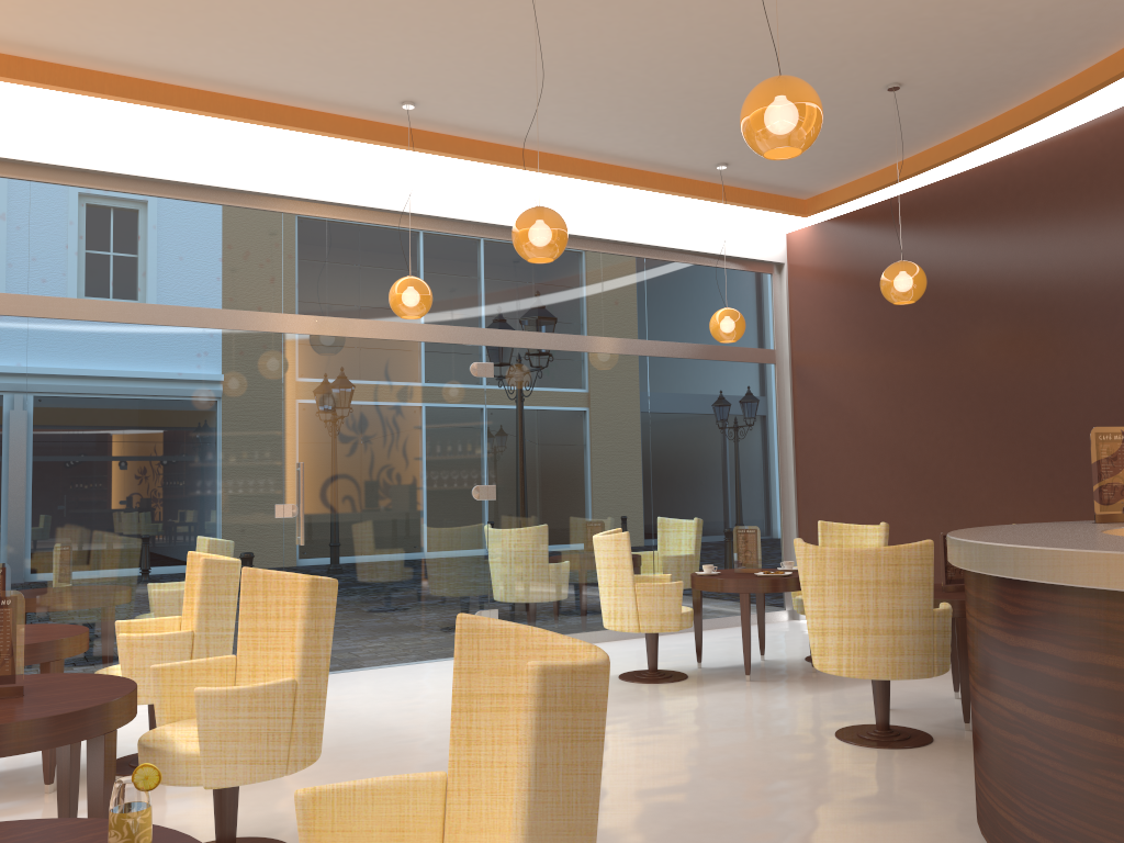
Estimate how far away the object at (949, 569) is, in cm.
550.6
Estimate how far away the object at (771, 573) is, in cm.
672.4
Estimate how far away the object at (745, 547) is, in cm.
699.5
